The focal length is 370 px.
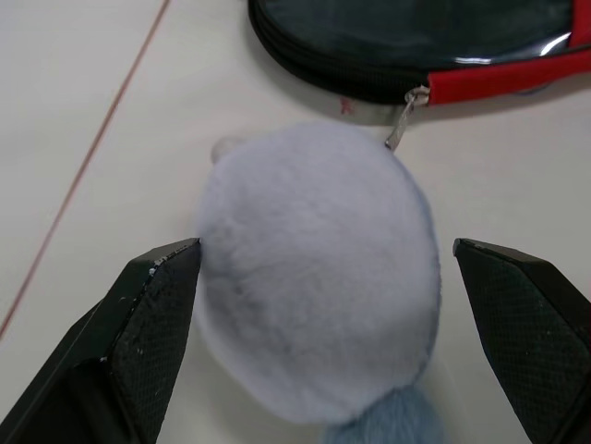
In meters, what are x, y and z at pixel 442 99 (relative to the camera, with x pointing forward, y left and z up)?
(0.144, -0.059, 0.050)

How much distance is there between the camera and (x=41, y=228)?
16.9 cm

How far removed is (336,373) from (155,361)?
0.038m

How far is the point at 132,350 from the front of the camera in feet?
0.200

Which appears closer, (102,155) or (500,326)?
(500,326)

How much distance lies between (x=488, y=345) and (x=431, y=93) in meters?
0.099

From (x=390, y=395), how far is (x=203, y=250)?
5.8 centimetres

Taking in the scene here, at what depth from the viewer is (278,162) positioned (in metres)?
0.096

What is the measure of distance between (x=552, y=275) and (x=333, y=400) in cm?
5.2

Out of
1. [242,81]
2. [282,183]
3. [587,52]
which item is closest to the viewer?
[282,183]

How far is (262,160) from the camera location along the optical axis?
99mm

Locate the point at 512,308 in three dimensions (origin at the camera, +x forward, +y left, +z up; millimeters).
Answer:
(74, -45, -17)

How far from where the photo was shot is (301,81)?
17.1 centimetres

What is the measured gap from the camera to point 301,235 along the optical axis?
0.279 ft

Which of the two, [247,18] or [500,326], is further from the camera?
[247,18]

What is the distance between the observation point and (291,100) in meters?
0.168

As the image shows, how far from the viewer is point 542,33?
0.146 meters

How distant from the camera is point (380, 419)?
0.082m

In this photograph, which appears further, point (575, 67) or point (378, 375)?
point (575, 67)

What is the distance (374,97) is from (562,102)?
0.074 m

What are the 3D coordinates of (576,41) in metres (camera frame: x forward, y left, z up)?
(0.141, -0.111, 0.072)

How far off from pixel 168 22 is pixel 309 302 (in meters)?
0.205

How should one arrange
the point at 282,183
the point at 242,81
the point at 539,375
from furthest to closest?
the point at 242,81, the point at 282,183, the point at 539,375
